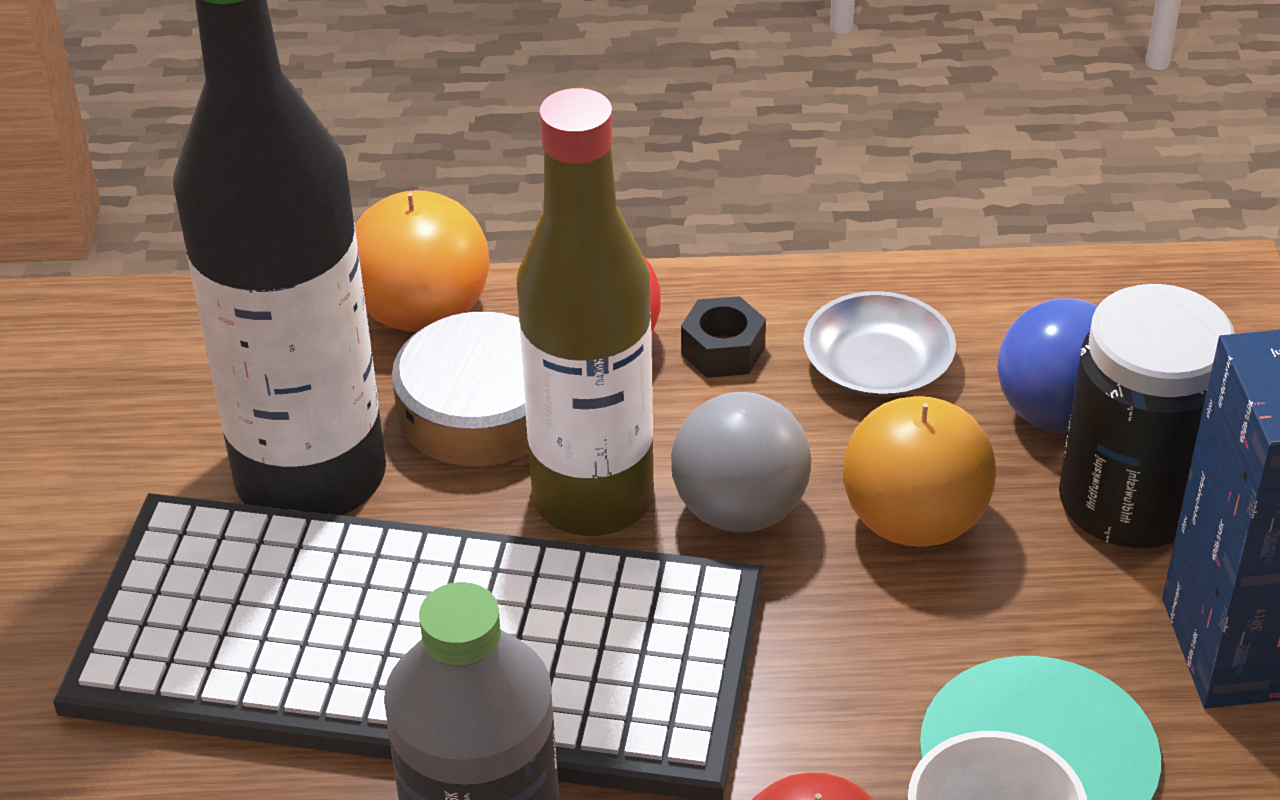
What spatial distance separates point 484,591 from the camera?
85.4 centimetres

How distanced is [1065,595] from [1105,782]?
0.362ft

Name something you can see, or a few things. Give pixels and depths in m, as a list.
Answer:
- nut (725, 323): 1.182 m
- jar (1138, 412): 1.008 m

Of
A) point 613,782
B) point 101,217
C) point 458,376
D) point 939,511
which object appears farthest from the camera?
point 101,217

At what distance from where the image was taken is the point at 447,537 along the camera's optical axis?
3.490 feet

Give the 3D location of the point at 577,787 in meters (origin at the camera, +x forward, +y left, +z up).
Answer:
(0.979, 0.027, -0.168)

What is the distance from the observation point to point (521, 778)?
0.876 m

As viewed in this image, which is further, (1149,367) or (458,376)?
(458,376)

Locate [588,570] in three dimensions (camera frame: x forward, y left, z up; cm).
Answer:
(104.7, 2.4, -7.9)

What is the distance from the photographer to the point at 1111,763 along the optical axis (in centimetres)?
97.9

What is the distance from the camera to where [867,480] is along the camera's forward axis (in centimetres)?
104.4

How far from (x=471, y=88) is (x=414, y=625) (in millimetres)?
1712

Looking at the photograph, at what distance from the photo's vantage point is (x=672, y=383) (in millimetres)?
1162

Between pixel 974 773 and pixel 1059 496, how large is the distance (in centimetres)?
24.0

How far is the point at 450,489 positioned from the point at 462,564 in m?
0.067

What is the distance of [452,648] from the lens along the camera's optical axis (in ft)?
2.750

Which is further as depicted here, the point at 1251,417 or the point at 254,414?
the point at 254,414

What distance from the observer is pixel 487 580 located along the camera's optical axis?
1044mm
